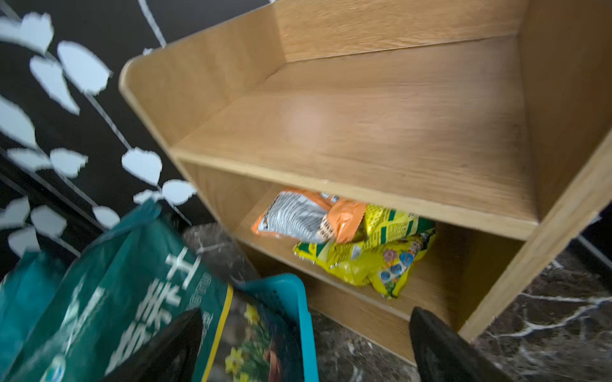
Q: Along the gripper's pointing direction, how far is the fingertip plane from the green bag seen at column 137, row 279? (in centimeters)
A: 7.3 cm.
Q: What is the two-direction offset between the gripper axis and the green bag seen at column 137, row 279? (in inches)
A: Left by 5.7 in and down by 2.2 in.
